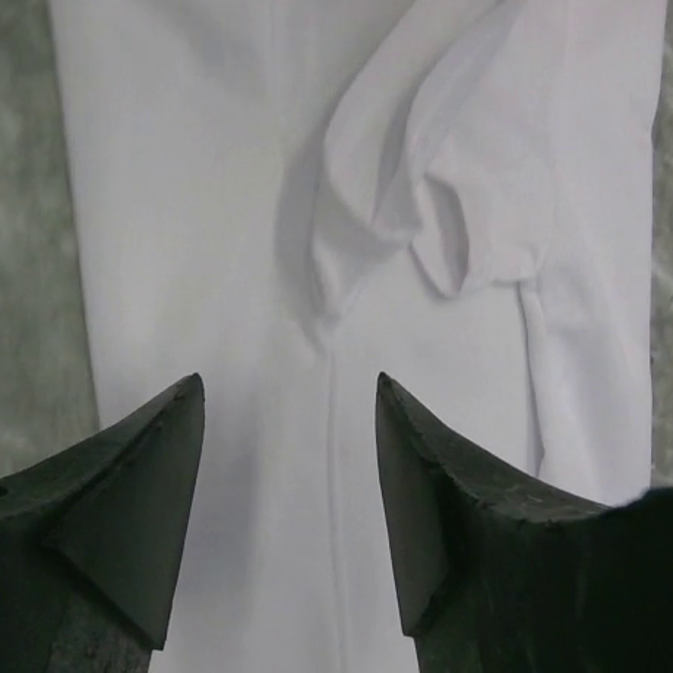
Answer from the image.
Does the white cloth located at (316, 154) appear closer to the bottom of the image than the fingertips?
no
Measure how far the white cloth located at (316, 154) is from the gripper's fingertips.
11.2 cm
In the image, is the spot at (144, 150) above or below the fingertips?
above
